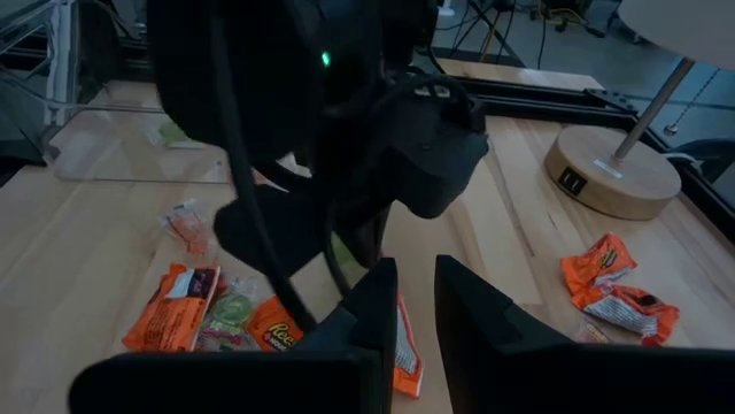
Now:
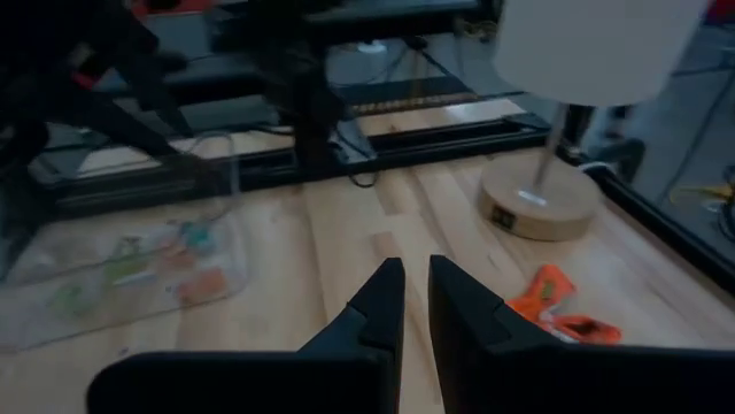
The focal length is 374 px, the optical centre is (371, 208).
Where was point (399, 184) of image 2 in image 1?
hidden
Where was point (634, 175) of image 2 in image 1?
[719, 176]
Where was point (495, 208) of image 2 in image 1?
[567, 170]
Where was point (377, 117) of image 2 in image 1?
[451, 61]
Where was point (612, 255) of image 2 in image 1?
[678, 245]
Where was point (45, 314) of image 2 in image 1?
[106, 157]
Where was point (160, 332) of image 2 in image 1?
[212, 200]
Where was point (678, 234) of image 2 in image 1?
out of view
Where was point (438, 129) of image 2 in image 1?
[515, 85]
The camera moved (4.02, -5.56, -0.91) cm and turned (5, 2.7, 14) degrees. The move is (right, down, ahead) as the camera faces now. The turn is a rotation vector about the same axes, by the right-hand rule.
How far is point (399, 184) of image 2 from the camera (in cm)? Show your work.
Same point in image 1: hidden, so can't triangulate
Depth by eye ~ 52.1 cm
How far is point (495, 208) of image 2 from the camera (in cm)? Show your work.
Same point in image 1: (567, 170)
Lens distortion: small
Corrected for the turn = (567, 170) rotated by (-5, -2.7, -14) degrees = (533, 160)
Shift in y = 160 - 208 = -48 px
Pixels from centre = 160 - 208 = -48 px
Depth = (focal length * move down - pixels from centre * move ahead) / shift = (374 * (-5.56) - (-48) * (-0.91)) / (-48) = (-2079.44 - 43.68) / (-48) = -2123.12 / (-48) = 44.2 cm
